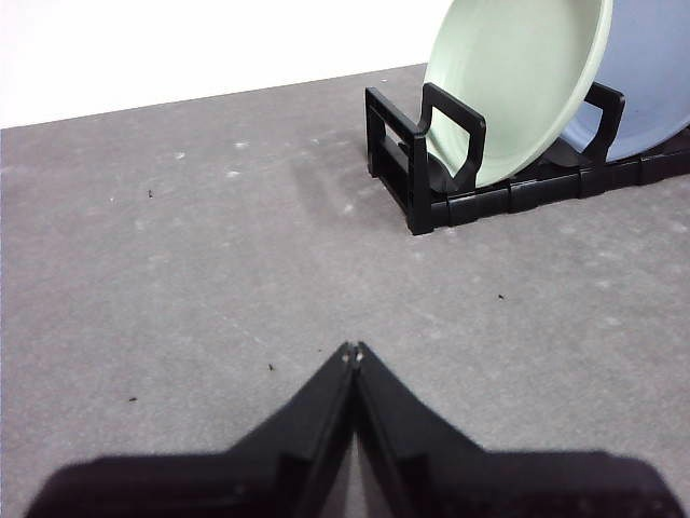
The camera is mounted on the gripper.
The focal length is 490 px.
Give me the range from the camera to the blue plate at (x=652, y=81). In this image, the depth of the blue plate at (x=652, y=81) is roughly 0.392 m.
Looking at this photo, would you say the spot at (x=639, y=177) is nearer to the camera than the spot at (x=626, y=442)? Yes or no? no
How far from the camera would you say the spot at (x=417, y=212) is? From the viewpoint of this photo, the spot at (x=417, y=212) is 0.362 m away.
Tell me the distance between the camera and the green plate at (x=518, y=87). From the lens, the green plate at (x=518, y=87) is about 0.380 m away.
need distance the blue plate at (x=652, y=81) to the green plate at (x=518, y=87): Going straight from the blue plate at (x=652, y=81) to the green plate at (x=518, y=87) covers 0.113 m.
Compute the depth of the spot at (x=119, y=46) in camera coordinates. The depth of the spot at (x=119, y=46) is 0.622 m.
